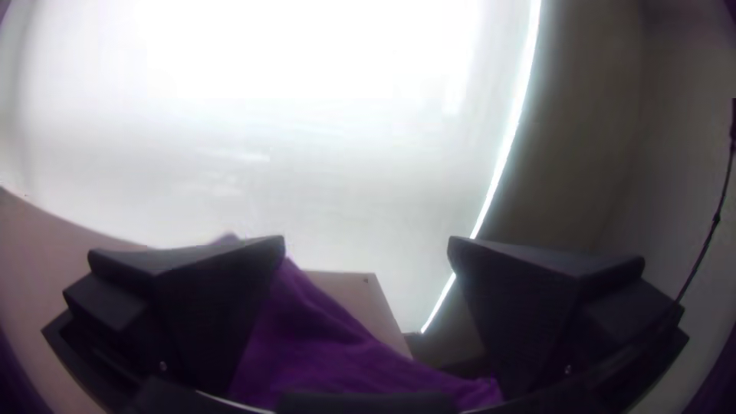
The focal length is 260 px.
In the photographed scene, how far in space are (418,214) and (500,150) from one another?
24.7 cm

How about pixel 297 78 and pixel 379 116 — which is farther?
pixel 379 116

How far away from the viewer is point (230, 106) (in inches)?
15.25

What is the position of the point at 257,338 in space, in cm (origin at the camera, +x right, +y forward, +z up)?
(-7.6, 14.4, -11.2)

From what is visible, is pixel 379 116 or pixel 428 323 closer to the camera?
pixel 379 116

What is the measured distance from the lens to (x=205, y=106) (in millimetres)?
373

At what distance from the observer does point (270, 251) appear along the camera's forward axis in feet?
0.302

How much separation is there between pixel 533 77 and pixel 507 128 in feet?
0.477

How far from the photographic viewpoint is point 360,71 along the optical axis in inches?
16.86

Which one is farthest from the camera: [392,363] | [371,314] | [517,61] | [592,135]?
[517,61]

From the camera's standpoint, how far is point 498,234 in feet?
1.965

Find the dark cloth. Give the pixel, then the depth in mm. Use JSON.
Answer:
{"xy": [330, 345], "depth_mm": 158}

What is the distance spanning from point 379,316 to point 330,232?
9.06 inches

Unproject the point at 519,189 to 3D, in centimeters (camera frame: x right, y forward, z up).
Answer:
(36.0, 55.6, -3.4)

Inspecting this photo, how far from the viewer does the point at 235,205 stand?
444 mm

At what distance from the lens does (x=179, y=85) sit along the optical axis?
1.137ft

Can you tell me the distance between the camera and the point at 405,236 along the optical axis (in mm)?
571

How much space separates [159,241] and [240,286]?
21.28 inches
